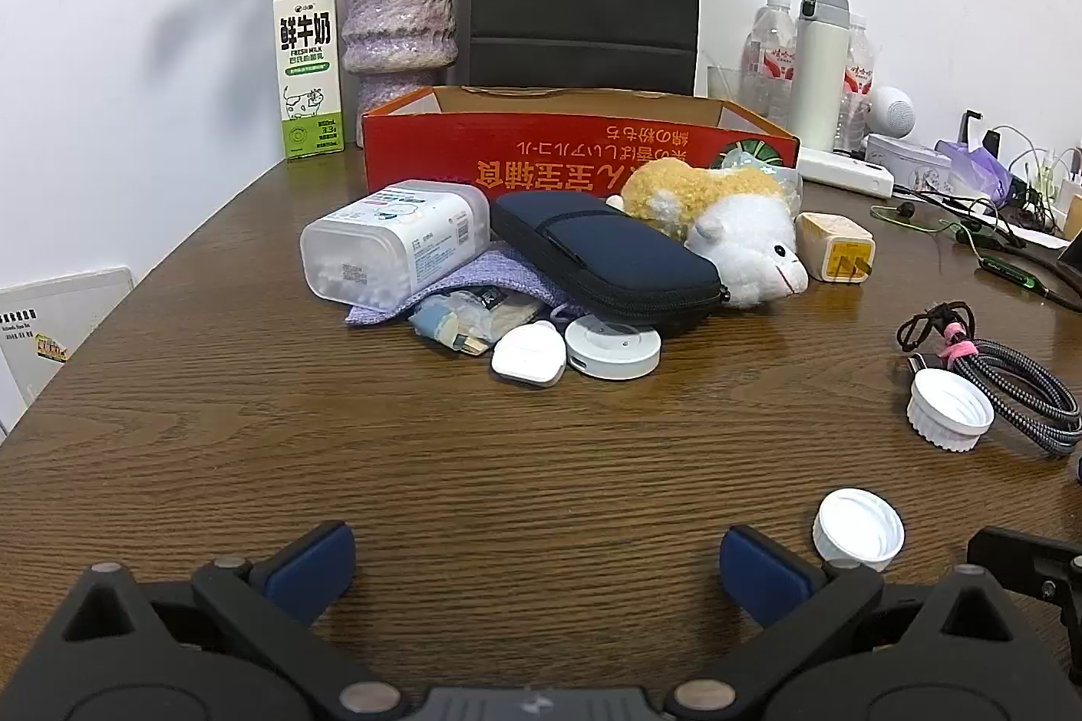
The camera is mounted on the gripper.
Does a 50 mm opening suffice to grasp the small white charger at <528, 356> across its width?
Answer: Yes
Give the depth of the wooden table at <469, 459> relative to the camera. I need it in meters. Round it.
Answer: 0.19 m or so.
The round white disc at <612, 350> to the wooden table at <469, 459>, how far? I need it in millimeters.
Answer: 79 mm or so.
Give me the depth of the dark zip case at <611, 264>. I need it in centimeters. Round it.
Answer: I'd say 24 cm.
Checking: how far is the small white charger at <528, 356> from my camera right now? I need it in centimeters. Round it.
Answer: 22 cm.
